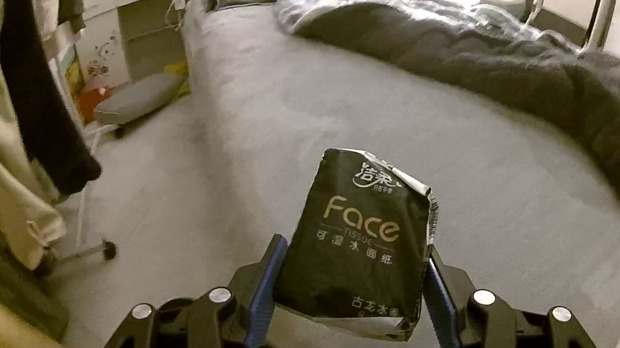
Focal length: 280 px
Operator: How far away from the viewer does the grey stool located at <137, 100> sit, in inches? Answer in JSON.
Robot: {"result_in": 38.2}
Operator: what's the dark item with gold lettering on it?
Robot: A pack of face tissues
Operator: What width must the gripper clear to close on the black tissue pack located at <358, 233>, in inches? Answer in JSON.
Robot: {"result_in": 2.0}
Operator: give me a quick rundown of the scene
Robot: A two-jaw gripper is holding a small packet in front of a bed with a grey sheet and a rumpled dark grey cover at the far side. To the left there are clothes hanging on a wheeled rack, with a grey padded seat and some other items on the floor behind it.
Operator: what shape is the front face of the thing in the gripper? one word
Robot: Rectangular
